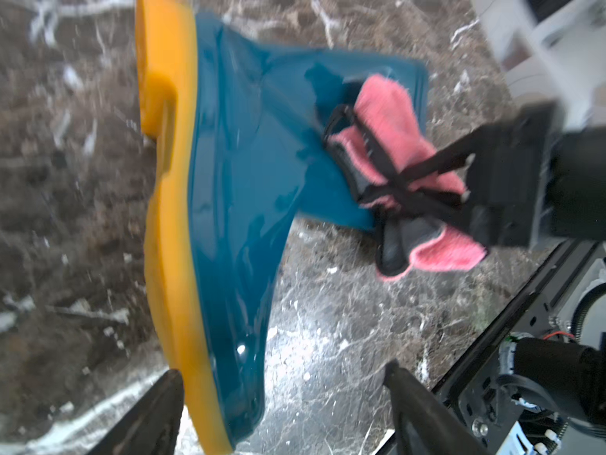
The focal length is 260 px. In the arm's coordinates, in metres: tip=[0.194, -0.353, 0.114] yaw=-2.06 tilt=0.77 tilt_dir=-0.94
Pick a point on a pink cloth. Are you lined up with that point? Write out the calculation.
Pink cloth: pixel (396, 134)
Going straight down, the gripper lands at: (228, 338)
Gap right in the image ≈ 0.111 m
Gap up in the image ≈ 0.141 m
Image right, in the arm's axes = (cos(yaw), sin(yaw)) = (cos(-2.06), sin(-2.06)) = (-0.470, -0.883)
Image up, in the arm's axes = (-sin(yaw), cos(yaw)) = (0.883, -0.470)
Move = gap right × image right + gap up × image up = 0.111 × (-0.470, -0.883) + 0.141 × (0.883, -0.470) = (0.072, -0.164) m
Goal = tip + move = (0.194, -0.353) + (0.072, -0.164) = (0.266, -0.517) m
Length of the move = √(0.072² + (-0.164)²) = 0.179 m
Lined up (within 0.02 m)? 0.179 ≥ 0.02, so no
